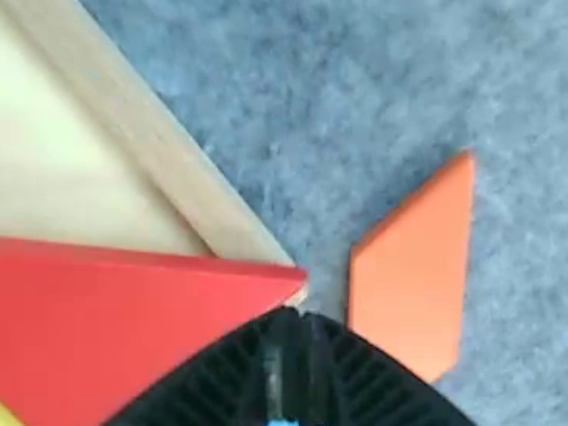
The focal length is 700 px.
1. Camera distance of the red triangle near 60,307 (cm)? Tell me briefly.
The depth is 15.4cm.
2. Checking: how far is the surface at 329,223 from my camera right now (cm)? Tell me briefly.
15.9cm, roughly.
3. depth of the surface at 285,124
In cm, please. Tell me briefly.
Looks like 15.3cm.
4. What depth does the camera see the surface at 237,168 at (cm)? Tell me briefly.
15.6cm or so.
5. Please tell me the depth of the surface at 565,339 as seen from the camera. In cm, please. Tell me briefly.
16.6cm, roughly.
